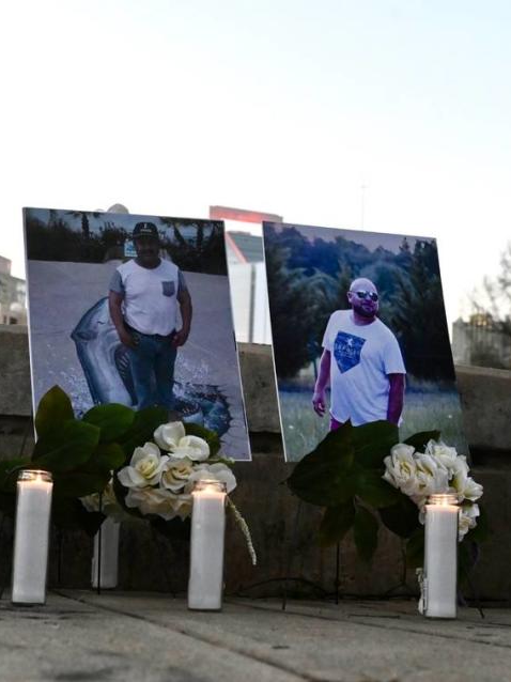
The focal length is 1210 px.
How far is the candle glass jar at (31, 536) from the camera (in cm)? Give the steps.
Edges: (35, 469), (27, 604)
Real size ~ 36.5 cm
Apparent size = sqrt((35 - 27)**2 + (604 - 469)**2) = 135 px
Depth = focal length * real size / apparent size = 1210 * 36.5 / 135 = 327.1 cm
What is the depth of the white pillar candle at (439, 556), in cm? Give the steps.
Edges: (442, 493), (439, 618)
Real size ~ 38.5 cm
Apparent size = sqrt((442 - 439)**2 + (618 - 493)**2) = 125 px
Depth = focal length * real size / apparent size = 1210 * 38.5 / 125 = 372.7 cm
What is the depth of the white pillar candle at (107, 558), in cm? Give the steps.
Edges: (107, 518), (104, 589)
Real size ~ 27.0 cm
Apparent size = sqrt((107 - 104)**2 + (589 - 518)**2) = 71 px
Depth = focal length * real size / apparent size = 1210 * 27.0 / 71 = 460.1 cm
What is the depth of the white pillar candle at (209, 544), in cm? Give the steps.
Edges: (210, 479), (204, 611)
Real size ~ 37.7 cm
Apparent size = sqrt((210 - 204)**2 + (611 - 479)**2) = 132 px
Depth = focal length * real size / apparent size = 1210 * 37.7 / 132 = 345.6 cm
